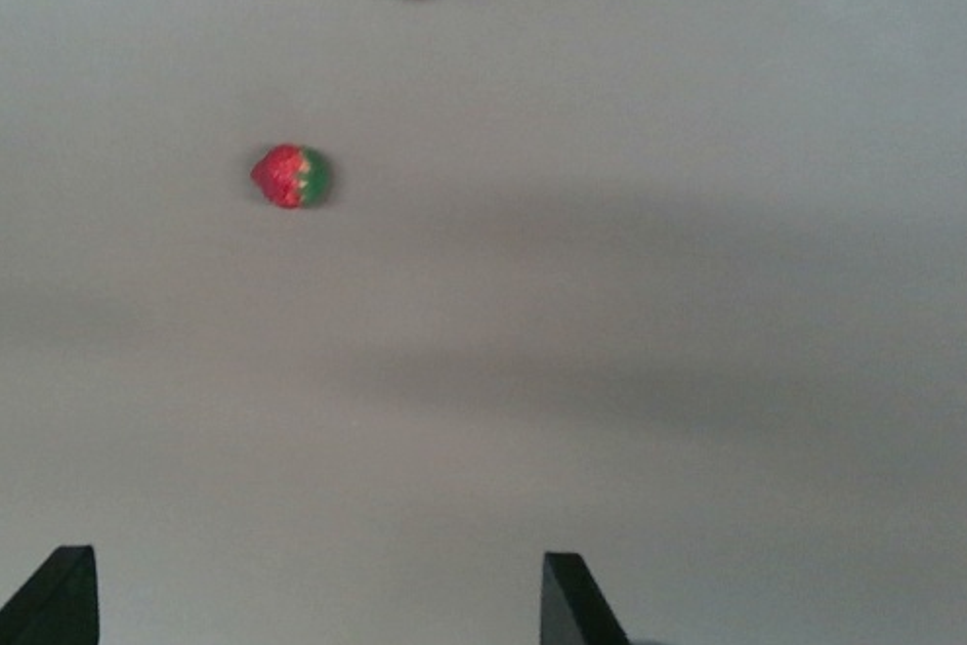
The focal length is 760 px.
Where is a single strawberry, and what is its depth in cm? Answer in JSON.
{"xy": [294, 174], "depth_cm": 36.6}
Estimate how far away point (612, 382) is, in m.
0.423
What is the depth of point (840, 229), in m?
0.393
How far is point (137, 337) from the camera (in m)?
0.421
